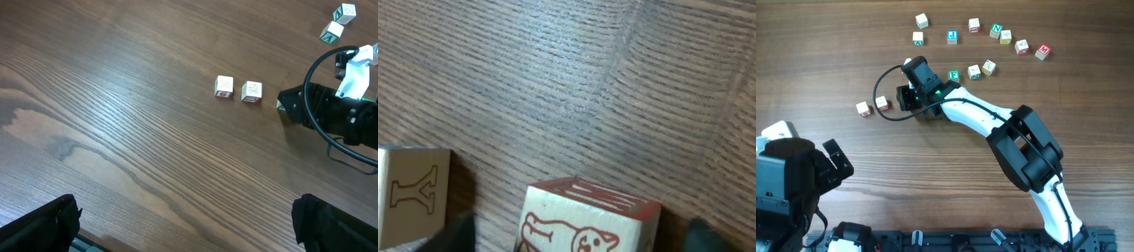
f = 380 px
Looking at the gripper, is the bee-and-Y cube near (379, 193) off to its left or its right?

left

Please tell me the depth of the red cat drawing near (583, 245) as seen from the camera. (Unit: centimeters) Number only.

8.6

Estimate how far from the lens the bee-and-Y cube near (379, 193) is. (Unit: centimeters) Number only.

11.2

